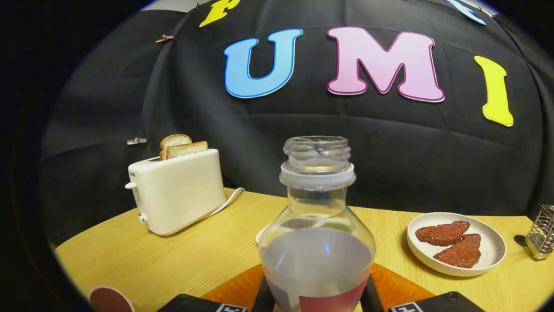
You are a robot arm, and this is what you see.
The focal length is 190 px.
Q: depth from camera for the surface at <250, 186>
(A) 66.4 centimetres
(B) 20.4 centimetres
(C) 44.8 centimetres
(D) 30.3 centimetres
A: (A) 66.4 centimetres
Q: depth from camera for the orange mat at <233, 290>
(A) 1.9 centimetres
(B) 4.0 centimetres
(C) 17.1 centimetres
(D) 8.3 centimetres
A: (D) 8.3 centimetres
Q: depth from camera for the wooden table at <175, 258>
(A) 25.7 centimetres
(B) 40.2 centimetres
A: (A) 25.7 centimetres
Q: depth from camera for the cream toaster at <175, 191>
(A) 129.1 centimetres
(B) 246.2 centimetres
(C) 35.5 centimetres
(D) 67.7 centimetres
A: (C) 35.5 centimetres
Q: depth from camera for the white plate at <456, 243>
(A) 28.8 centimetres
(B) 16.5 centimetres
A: (B) 16.5 centimetres
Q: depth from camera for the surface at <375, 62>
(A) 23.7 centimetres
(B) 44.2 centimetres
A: (B) 44.2 centimetres
